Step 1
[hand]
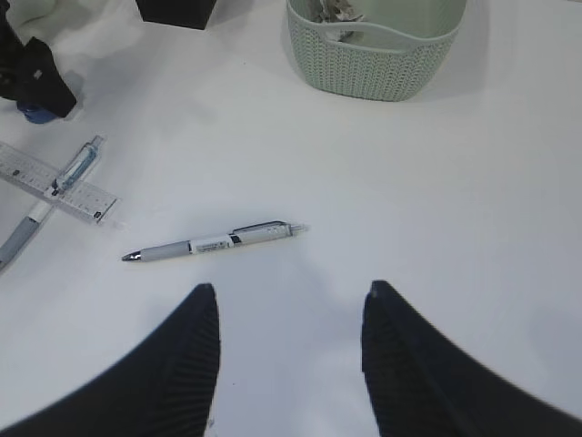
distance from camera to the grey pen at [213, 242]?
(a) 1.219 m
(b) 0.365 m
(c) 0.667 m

b

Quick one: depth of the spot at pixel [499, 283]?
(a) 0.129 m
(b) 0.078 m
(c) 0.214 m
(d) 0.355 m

d

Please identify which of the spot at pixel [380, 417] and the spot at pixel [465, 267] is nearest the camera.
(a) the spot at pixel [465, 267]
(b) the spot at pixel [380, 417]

b

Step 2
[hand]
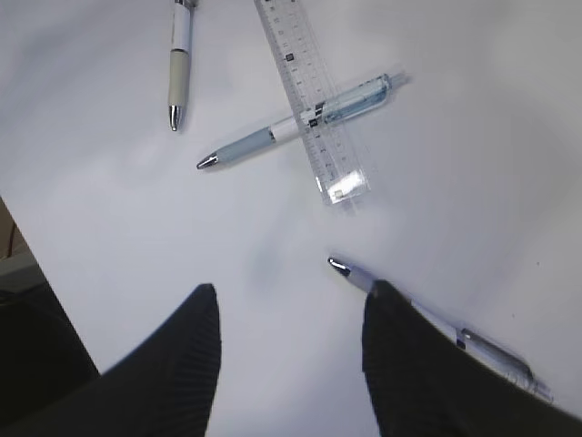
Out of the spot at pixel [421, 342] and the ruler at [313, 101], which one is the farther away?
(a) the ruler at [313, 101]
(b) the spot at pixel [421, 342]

a

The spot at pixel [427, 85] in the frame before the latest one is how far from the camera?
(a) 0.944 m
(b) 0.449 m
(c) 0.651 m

b

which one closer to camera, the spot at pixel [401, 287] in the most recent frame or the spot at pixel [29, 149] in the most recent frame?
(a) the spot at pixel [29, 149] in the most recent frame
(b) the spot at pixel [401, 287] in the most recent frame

b

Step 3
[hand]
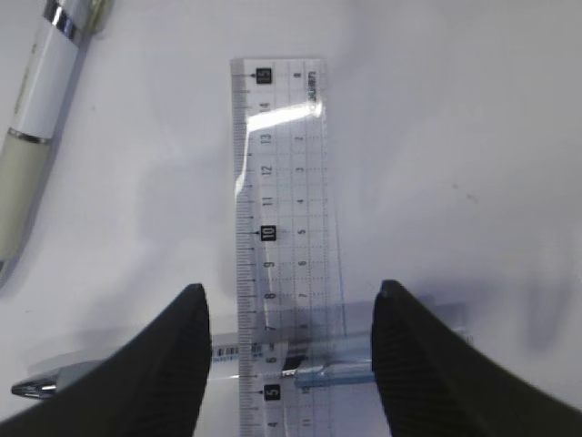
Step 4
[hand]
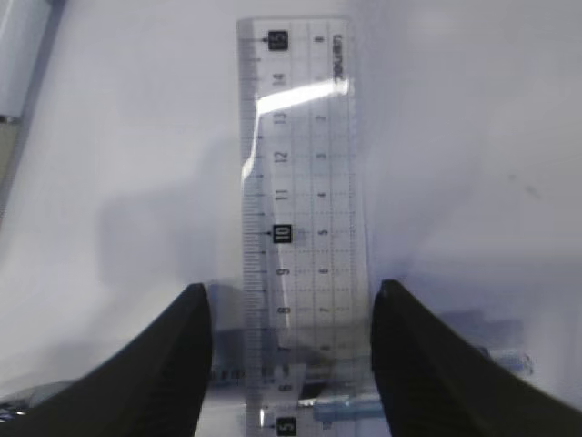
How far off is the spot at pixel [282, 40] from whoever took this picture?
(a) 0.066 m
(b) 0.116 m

b

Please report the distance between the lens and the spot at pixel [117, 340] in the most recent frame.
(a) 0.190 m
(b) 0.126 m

b

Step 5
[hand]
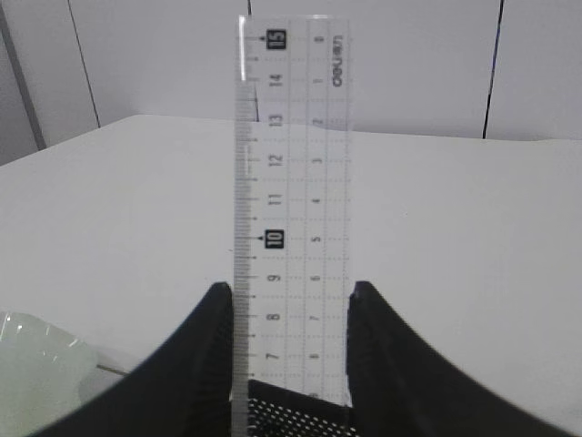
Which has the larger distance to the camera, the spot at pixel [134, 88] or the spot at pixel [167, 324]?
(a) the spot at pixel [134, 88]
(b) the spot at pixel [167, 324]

a

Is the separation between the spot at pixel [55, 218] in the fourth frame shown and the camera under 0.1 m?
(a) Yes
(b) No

b

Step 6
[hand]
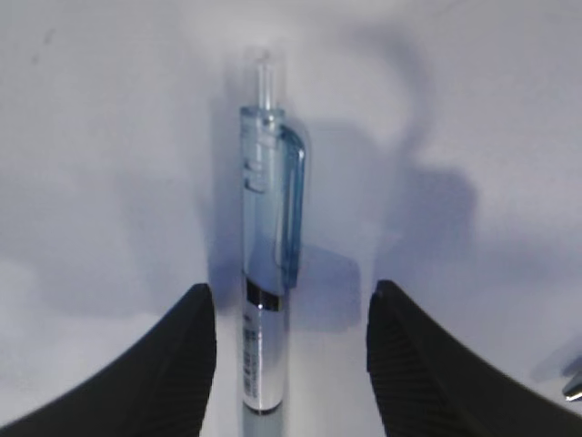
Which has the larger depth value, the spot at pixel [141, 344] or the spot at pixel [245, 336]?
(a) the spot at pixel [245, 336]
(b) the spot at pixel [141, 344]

a

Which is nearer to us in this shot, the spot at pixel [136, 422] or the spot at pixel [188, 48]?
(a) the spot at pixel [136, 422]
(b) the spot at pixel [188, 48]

a

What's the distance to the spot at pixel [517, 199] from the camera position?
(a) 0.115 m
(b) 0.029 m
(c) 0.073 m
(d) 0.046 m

a

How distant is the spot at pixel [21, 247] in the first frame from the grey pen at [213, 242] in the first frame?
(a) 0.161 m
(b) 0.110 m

a

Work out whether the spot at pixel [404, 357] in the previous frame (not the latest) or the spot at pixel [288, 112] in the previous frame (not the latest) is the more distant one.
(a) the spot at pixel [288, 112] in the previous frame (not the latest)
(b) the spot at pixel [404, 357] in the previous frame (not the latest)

a

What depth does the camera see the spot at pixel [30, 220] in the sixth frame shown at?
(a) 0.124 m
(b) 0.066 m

a

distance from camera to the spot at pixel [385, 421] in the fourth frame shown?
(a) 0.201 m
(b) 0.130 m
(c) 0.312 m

b

